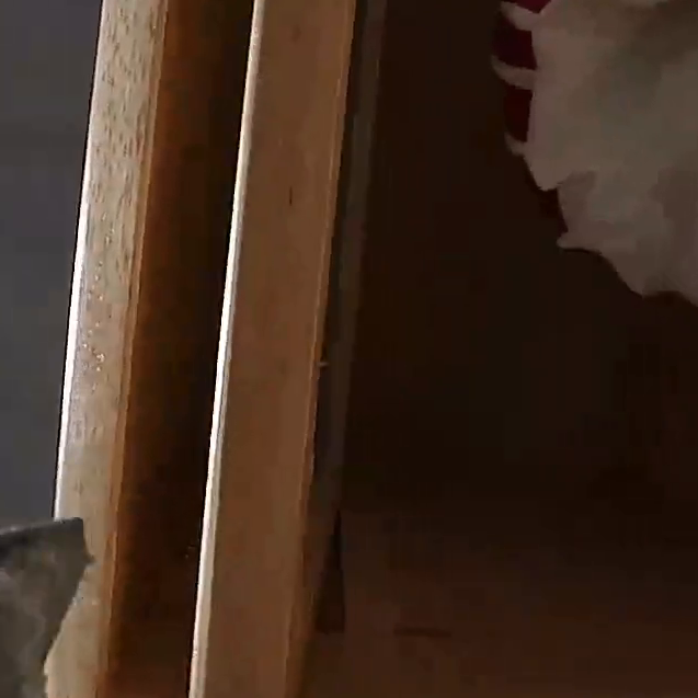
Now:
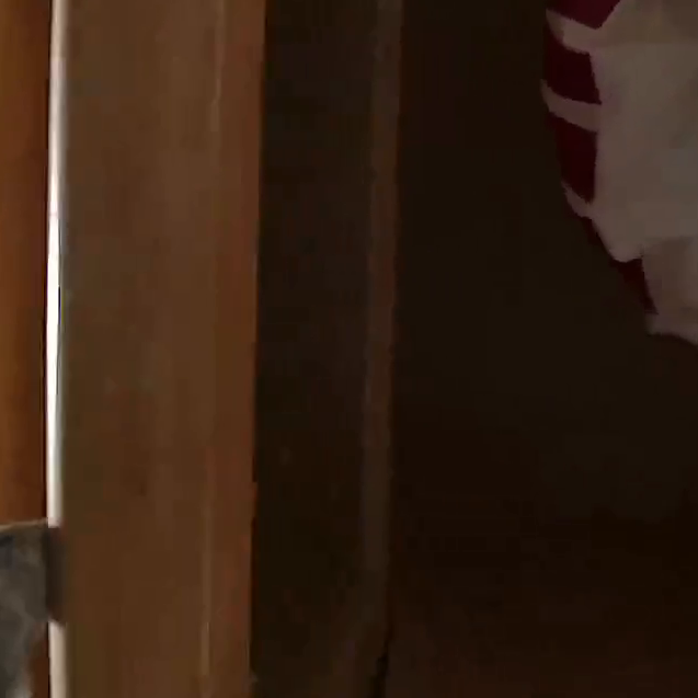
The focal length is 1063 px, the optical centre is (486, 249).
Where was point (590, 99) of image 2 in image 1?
[529, 66]
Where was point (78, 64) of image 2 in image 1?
out of view
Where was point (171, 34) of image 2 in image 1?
out of view
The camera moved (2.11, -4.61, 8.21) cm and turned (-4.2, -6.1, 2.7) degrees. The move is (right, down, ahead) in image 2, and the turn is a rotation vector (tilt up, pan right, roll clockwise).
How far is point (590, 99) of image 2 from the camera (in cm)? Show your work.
In image 1: (529, 66)
Lens distortion: small
Corrected for the turn = (529, 66) rotated by (4.2, 6.1, -2.7) degrees = (634, -22)
Disparity in y = -22 − 99 = -121 px
Pixels from centre = -22 − 249 = -271 px
Depth = (focal length × move down − pixels from centre × move ahead) ÷ disparity = (1063 × (-4.61) − (-271) × 8.21) ÷ (-121) = (-4900.43 − (-2224.91)) ÷ (-121) = -2675.52 ÷ (-121) = 22.1 cm
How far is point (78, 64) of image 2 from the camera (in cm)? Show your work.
In image 1: out of view, so can't triangulate
Depth by eye ≈ 10.9 cm
